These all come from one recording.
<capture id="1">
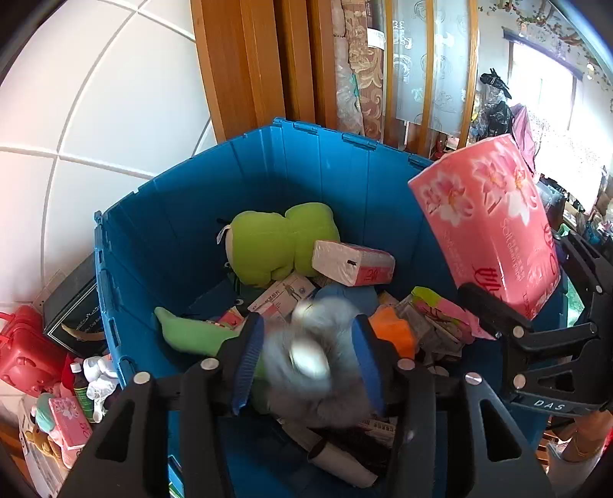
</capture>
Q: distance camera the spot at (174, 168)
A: about 34.0cm
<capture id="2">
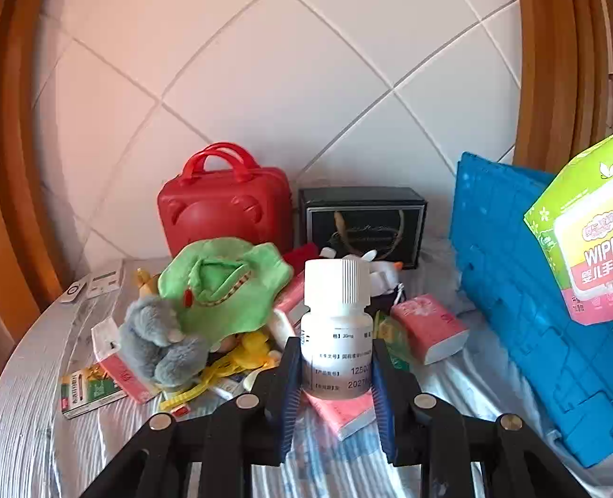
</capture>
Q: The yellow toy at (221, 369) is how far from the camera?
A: about 38.2cm
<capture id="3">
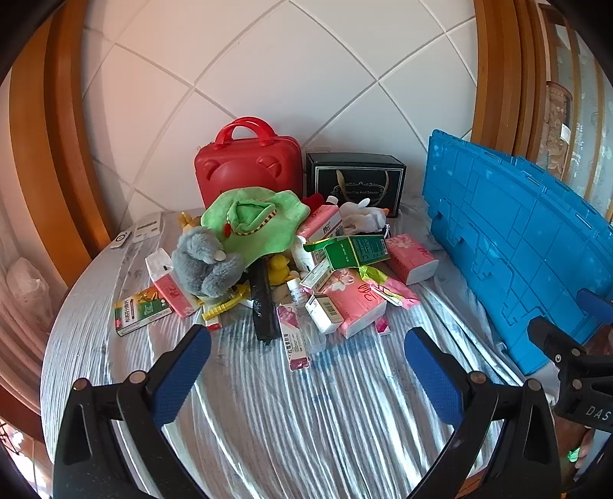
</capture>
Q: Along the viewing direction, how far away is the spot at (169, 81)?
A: about 39.8cm
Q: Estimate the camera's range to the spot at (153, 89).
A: about 38.7cm
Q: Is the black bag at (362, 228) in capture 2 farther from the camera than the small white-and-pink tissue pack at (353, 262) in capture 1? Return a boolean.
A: true
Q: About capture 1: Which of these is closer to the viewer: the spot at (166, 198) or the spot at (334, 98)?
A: the spot at (166, 198)
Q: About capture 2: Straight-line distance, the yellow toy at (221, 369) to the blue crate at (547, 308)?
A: about 46.4cm
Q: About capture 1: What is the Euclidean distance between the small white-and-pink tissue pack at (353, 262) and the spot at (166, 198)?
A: about 32.7cm
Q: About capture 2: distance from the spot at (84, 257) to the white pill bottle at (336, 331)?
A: about 87.3cm
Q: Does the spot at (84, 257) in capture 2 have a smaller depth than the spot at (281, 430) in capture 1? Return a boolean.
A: false
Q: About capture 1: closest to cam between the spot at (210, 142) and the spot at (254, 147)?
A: the spot at (254, 147)
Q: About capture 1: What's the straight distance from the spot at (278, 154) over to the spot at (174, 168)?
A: about 20.8cm
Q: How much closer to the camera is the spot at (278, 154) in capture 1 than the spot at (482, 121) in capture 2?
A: 26.3cm
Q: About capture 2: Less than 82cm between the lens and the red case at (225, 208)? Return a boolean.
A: true
